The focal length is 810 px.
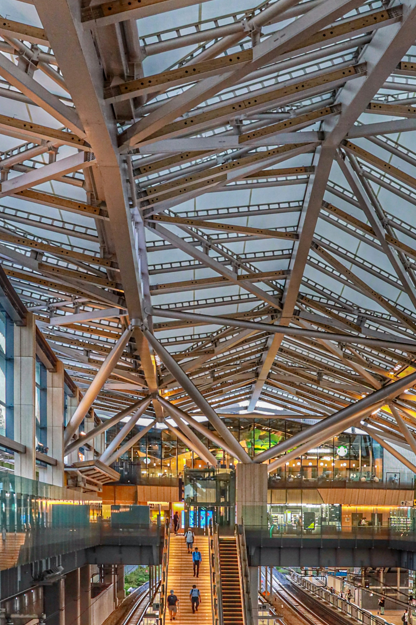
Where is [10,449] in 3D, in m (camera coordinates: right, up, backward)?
(-7.11, -4.94, -28.59)

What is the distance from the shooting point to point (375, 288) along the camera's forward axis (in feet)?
104

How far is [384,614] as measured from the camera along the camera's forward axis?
159ft

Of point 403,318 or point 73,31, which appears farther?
point 403,318

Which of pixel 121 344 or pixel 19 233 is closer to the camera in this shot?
pixel 19 233

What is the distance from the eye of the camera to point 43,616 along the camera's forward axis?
97.6 ft

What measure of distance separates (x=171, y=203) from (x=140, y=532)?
52.0 ft

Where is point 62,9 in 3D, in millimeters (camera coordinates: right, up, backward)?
(-1896, 3905, -11064)

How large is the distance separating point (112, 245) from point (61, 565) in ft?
32.8

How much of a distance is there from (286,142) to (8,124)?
6747 mm

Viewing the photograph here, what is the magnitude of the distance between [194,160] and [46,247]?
24.7 ft

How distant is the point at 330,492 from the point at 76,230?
51872 millimetres

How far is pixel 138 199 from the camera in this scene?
21102 mm

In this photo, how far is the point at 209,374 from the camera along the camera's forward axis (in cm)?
4856

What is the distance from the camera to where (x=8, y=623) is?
21.9 meters

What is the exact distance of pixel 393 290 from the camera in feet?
104

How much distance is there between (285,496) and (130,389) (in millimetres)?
26657

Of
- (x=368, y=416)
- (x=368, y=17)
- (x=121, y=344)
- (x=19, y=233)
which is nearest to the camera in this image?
(x=368, y=17)

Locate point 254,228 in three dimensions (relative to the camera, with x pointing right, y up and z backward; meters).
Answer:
(1.43, 2.56, -25.45)

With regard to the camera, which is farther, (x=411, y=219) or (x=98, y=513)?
(x=98, y=513)

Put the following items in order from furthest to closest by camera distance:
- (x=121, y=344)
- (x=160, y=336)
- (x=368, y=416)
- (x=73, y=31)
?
(x=368, y=416), (x=160, y=336), (x=121, y=344), (x=73, y=31)

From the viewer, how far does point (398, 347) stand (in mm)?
31244

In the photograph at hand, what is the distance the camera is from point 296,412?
221 feet
